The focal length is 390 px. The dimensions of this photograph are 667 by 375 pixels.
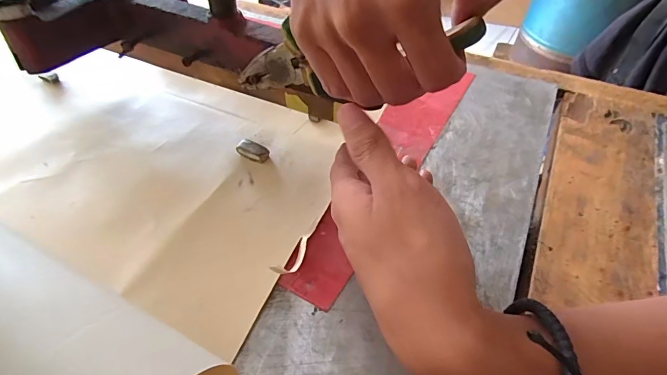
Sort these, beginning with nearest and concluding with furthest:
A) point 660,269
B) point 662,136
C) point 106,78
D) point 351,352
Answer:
point 351,352 < point 660,269 < point 662,136 < point 106,78

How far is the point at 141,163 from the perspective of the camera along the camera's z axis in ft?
1.05

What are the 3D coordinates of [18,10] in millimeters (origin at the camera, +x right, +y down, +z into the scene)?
(-216, -121, 263)

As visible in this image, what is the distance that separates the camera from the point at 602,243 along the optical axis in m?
0.27

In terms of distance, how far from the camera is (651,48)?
40.6 cm

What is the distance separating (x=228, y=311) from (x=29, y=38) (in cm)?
24.1

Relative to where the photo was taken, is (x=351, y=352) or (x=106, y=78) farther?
(x=106, y=78)

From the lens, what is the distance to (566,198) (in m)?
0.30

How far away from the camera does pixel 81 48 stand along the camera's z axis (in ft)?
0.97

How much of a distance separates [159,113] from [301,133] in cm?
14.2

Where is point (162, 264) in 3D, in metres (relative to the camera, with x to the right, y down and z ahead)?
(-0.113, 0.051, 0.253)

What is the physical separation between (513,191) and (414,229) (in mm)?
174

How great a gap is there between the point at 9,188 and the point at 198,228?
0.16 meters

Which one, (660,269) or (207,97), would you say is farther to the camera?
(207,97)

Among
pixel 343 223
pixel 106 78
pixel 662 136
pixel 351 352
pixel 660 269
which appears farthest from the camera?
pixel 106 78

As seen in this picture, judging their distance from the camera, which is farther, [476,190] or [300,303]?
[476,190]

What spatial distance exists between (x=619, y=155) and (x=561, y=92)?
0.325 feet

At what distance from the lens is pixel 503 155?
333 mm

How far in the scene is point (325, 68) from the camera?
0.681ft

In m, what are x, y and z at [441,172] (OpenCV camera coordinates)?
(0.089, -0.012, 0.316)

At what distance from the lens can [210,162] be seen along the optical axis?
0.32m

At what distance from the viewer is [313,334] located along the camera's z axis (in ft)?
0.74

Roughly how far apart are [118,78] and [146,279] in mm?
256
